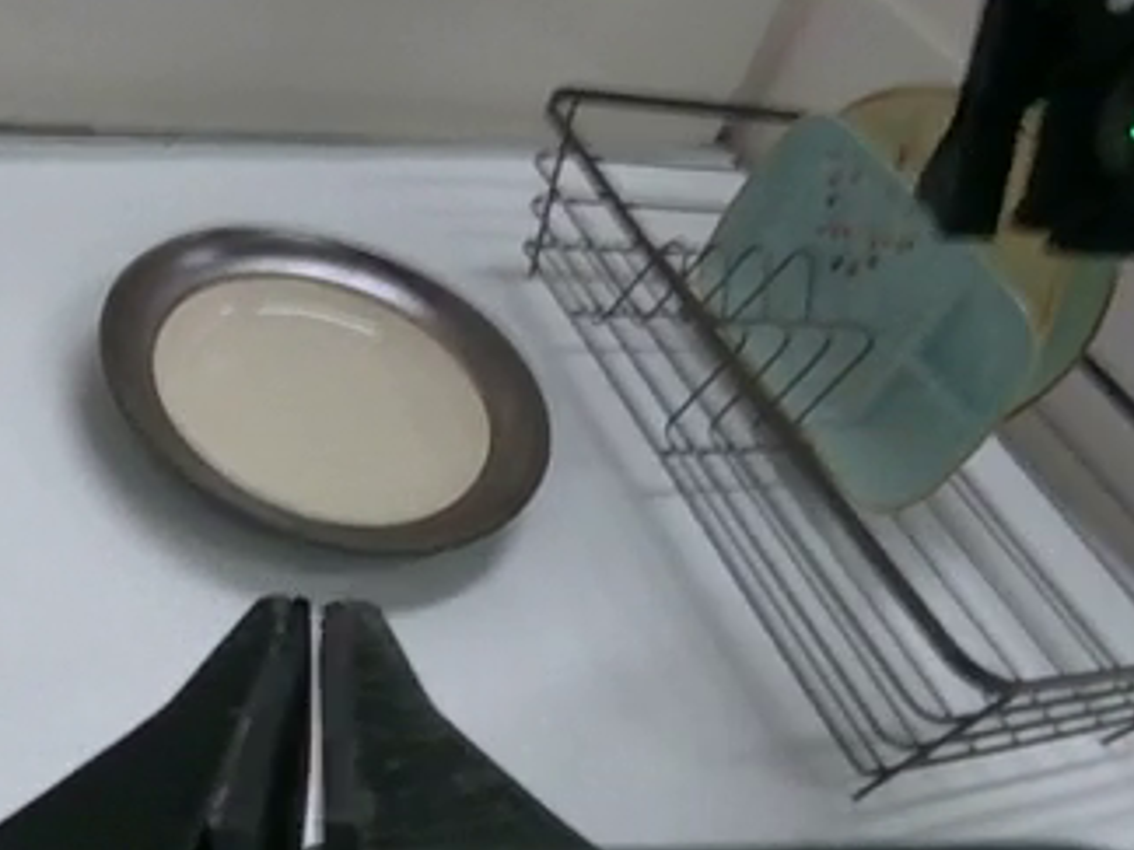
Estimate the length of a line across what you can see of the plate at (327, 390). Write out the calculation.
Real size ~ 21.8 cm
Opposite edges: (106, 311), (543, 470)
Size in pixels = sqrt((543 - 106)**2 + (470 - 311)**2) = 465 px
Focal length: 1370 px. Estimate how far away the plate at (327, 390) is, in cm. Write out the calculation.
Depth = focal length * real size / size in pixels = 1370 * 21.8 / 465 = 64.2 cm
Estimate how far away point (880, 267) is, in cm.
71.0
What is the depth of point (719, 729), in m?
0.606
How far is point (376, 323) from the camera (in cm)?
71.3
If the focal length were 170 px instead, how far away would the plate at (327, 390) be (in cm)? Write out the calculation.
Depth = focal length * real size / size in pixels = 170 * 21.8 / 465 = 8.0 cm
